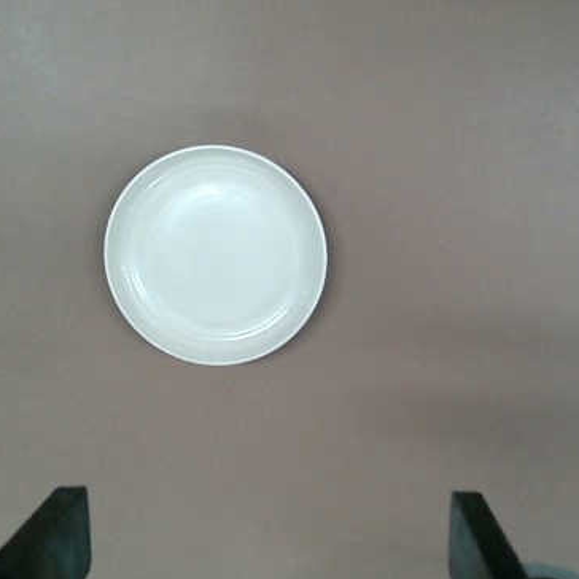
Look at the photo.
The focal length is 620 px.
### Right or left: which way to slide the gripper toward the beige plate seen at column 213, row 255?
Left

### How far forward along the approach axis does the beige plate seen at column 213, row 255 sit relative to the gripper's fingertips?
41.3 centimeters

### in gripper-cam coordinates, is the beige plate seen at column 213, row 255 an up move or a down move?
Up

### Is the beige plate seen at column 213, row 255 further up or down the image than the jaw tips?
Up

